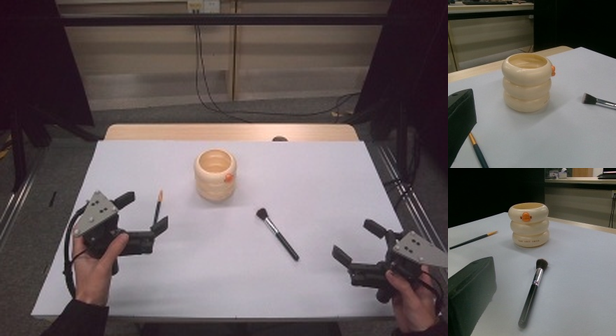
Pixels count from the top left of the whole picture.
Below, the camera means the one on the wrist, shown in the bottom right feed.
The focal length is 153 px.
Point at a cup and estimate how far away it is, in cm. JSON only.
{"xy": [528, 229], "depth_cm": 36.5}
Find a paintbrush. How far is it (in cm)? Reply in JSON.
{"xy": [473, 240], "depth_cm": 44.7}
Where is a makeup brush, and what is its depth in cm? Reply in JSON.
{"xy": [531, 297], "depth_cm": 23.2}
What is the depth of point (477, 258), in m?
0.36
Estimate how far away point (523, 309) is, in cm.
21.3
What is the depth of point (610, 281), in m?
0.27
